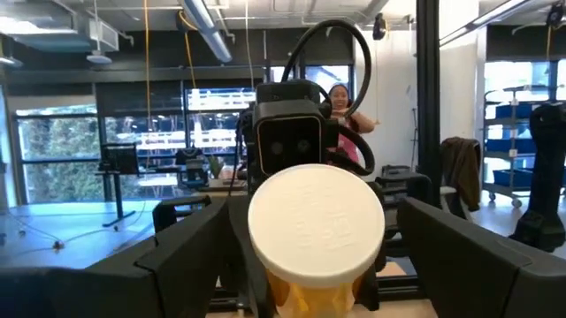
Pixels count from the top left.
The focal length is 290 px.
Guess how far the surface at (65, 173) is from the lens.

3.91m

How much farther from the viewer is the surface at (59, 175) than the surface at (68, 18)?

0.56m

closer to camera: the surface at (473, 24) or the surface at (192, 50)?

the surface at (473, 24)

